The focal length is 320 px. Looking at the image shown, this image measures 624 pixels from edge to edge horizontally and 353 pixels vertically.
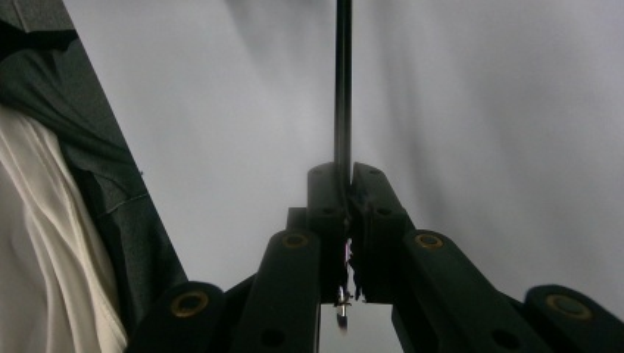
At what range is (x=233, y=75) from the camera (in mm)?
186

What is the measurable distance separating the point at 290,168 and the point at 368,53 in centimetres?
7.4

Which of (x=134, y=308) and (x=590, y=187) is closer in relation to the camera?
(x=590, y=187)

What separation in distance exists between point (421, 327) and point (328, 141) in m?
0.121

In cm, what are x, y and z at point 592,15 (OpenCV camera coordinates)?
(12.7, -7.3, 14.3)

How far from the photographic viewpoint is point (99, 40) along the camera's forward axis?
20.6 centimetres

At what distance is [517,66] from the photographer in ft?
0.496

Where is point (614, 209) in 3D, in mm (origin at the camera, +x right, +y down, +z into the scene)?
(139, 15, 146)

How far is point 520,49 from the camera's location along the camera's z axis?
150 mm

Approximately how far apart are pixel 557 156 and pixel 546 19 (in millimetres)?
64

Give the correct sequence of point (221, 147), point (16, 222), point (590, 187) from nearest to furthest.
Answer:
point (590, 187), point (221, 147), point (16, 222)

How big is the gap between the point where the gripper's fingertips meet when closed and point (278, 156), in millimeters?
78

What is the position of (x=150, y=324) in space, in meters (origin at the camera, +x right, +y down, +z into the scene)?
(-0.027, 0.025, 0.054)

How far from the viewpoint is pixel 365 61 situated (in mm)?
168

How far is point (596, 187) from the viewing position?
0.481 ft

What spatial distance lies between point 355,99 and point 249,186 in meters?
0.078

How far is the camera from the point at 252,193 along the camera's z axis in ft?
0.617

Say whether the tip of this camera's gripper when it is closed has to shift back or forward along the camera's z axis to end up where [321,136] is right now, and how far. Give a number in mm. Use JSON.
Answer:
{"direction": "forward", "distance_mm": 64}

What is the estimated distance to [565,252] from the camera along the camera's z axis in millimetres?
151

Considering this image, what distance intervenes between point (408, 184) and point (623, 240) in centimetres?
9.8

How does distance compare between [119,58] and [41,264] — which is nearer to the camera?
[119,58]

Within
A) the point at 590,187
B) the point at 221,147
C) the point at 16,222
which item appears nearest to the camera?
the point at 590,187

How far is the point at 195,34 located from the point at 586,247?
23.5 centimetres

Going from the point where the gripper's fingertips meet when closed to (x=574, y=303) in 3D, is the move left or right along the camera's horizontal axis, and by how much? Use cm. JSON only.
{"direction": "right", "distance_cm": 3.9}

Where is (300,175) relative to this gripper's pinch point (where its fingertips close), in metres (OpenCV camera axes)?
(-0.014, -0.009, 0.068)

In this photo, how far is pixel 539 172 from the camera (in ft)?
0.498

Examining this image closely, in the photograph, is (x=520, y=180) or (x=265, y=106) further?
(x=265, y=106)
